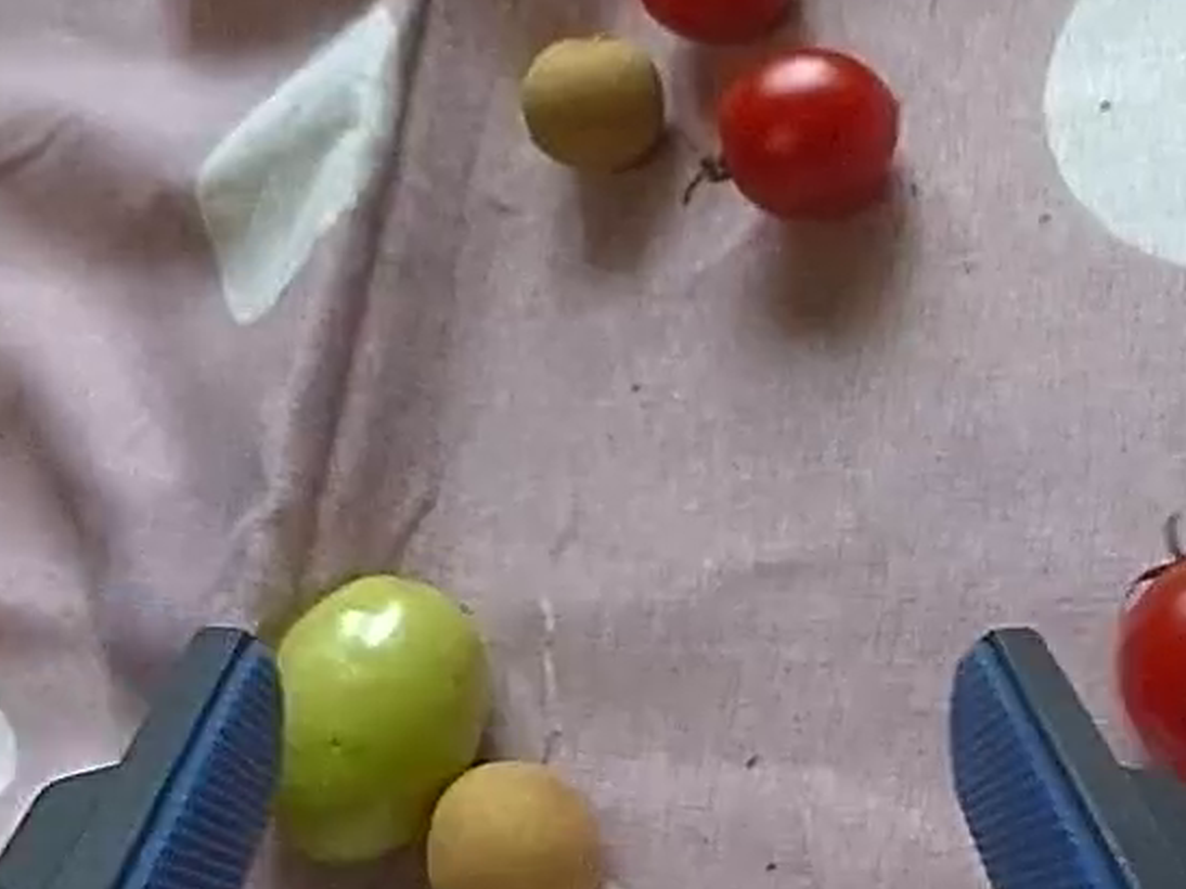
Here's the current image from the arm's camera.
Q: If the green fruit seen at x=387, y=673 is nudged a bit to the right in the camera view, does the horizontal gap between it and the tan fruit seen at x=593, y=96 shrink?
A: yes
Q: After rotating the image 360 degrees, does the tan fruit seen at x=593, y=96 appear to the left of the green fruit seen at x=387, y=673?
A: no
